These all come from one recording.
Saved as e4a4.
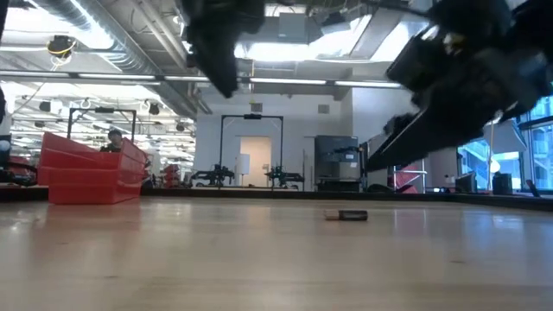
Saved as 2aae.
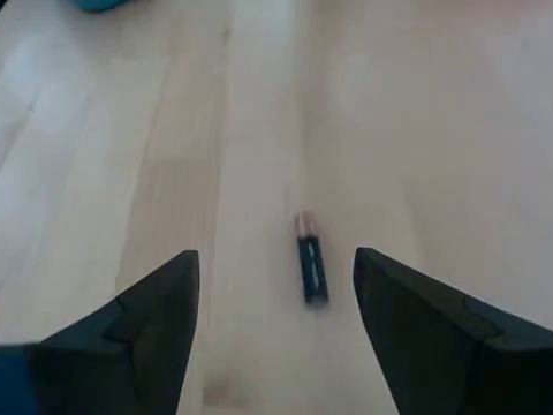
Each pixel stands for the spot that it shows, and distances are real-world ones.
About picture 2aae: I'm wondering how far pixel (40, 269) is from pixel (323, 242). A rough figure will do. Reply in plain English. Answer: Around 14 centimetres.
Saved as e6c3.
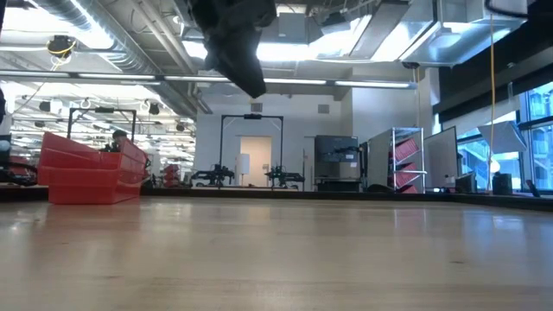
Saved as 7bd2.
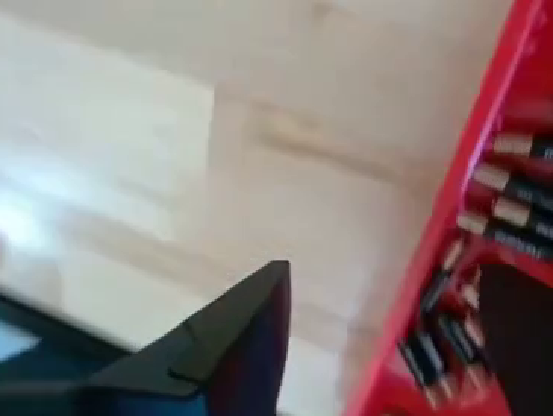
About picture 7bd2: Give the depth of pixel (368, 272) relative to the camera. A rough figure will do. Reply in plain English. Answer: Around 23 centimetres.
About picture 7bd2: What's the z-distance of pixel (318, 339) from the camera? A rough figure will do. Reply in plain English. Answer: Close to 26 centimetres.
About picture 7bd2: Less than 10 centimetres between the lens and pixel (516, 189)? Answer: No.
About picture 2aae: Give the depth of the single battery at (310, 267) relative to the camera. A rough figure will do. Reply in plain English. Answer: Maybe 17 centimetres.
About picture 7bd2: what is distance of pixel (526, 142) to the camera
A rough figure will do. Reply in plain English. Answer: It's about 17 centimetres away.
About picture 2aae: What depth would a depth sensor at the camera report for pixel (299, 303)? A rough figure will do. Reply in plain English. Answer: Around 16 centimetres.
